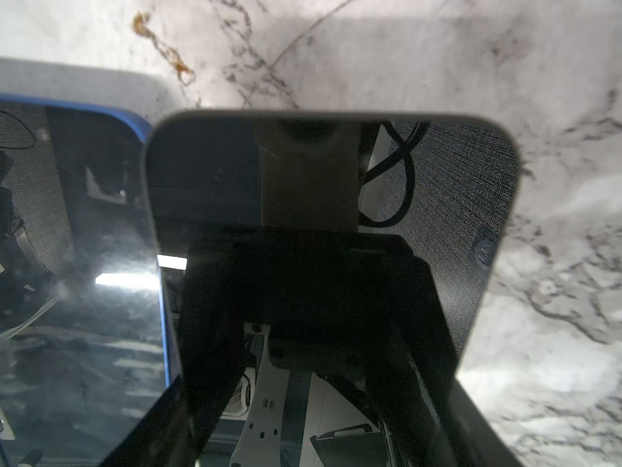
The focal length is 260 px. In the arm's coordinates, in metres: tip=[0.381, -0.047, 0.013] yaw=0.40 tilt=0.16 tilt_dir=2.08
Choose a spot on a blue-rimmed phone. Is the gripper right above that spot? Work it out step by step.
Blue-rimmed phone: at (50, 242)
Going straight down, the gripper lands at: (289, 363)
Offset right in the image: about -0.069 m
Offset up in the image: about 0.049 m
Image right, in the arm's axes = (cos(yaw), sin(yaw)) = (cos(0.40), sin(0.40)) = (0.921, 0.389)
Image up, in the arm's axes = (-sin(yaw), cos(yaw)) = (-0.389, 0.921)
Move = offset right * image right + offset up * image up = -0.069 * (0.921, 0.389) + 0.049 * (-0.389, 0.921) = (-0.083, 0.018) m
New position = tip + move = (0.381, -0.047) + (-0.083, 0.018) = (0.298, -0.029) m
Distance to move = sqrt((-0.083)^2 + 0.018^2) = 0.085 m
Lined up (within 0.02 m)? 0.085 >= 0.02, so no
